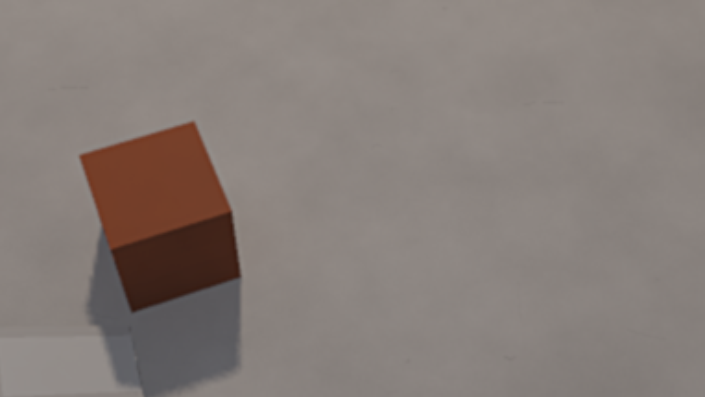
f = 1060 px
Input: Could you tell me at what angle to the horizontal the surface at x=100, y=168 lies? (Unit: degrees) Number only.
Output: 0
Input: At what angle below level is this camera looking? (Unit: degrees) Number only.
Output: 54
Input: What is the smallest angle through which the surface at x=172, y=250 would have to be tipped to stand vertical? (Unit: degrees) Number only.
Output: 0
